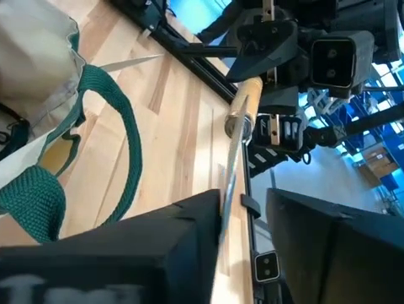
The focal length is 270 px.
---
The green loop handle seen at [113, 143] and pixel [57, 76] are 155 millimeters apart.
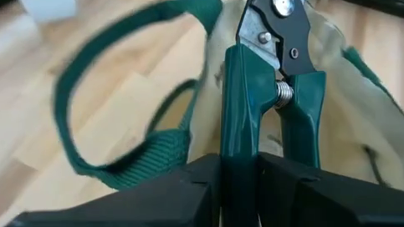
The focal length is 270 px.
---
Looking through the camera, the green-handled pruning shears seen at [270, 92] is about 109 millimeters away.
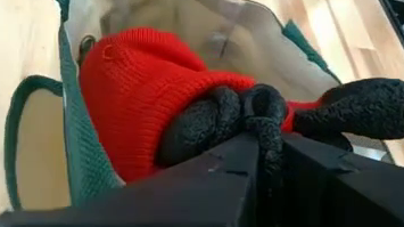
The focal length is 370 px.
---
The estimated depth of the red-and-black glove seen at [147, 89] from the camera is 126 millimeters.
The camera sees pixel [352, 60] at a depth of 406 millimeters.
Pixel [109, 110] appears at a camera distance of 130 millimeters.
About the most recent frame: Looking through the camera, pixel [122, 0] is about 172 millimeters away.
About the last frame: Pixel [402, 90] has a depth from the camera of 112 millimeters.
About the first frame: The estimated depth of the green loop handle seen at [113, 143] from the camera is 383 millimeters.
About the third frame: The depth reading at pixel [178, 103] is 121 millimeters.
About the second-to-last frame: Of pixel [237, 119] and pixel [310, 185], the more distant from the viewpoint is pixel [237, 119].
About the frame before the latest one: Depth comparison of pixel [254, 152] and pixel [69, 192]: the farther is pixel [69, 192].
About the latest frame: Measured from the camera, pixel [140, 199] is 51 millimeters away.
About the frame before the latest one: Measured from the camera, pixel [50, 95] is 301 millimeters away.
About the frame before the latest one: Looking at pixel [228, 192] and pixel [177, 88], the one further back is pixel [177, 88].
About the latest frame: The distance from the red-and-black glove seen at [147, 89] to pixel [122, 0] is 66 millimeters.
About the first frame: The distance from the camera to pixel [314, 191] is 3375 millimeters.
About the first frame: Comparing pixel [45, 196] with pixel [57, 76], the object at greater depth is pixel [57, 76].
